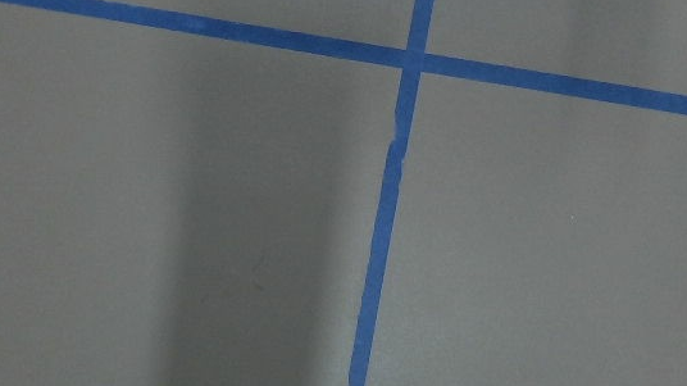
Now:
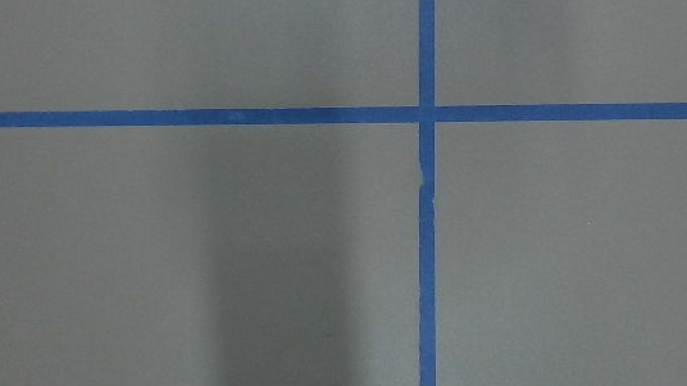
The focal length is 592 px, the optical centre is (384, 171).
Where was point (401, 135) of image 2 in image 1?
[380, 79]
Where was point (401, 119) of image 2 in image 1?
[384, 61]
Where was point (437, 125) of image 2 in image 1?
[423, 75]
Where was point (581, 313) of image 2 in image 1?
[543, 314]
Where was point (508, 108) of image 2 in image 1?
[507, 70]
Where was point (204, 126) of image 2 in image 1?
[158, 28]
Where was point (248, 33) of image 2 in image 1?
out of view
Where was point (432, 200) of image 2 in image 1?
[402, 160]
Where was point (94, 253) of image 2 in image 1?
[15, 150]
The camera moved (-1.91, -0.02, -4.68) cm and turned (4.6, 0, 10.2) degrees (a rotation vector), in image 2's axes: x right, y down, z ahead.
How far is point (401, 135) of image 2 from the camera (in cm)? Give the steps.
Match in image 1: (380, 79)
Lens distortion: small
Without the rotation = (380, 79) rotated by (-4.6, 0, -10.2) degrees = (368, 129)
Shift in x = 368 - 401 = -33 px
Pixels from centre = 368 - 384 = -16 px
Depth = (focal length × move right - pixels from centre × move ahead) / shift = (592 × (-1.91) - (-16) × (-4.68)) / (-33) = (-1130.72 - 74.88) / (-33) = -1205.6 / (-33) = 36.5 cm
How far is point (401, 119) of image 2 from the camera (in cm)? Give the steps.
Match in image 1: (384, 61)
Lens distortion: small
Without the rotation = (384, 61) rotated by (-4.6, 0, -10.2) degrees = (369, 111)
Shift in x = 369 - 401 = -32 px
Pixels from centre = 369 - 384 = -15 px
Depth = (focal length × move right - pixels from centre × move ahead) / shift = (592 × (-1.91) - (-15) × (-4.68)) / (-32) = (-1130.72 - 70.2) / (-32) = -1200.92 / (-32) = 37.5 cm
